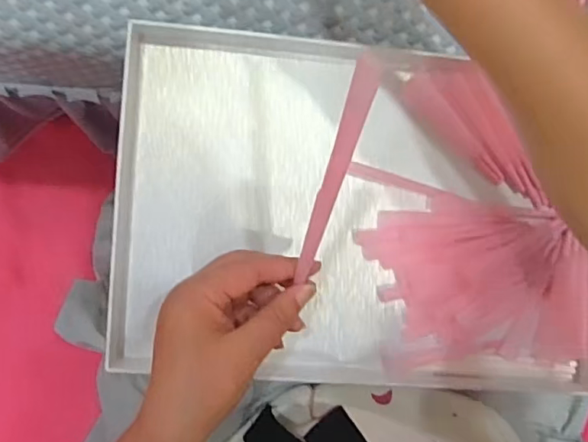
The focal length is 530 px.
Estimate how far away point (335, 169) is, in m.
0.28
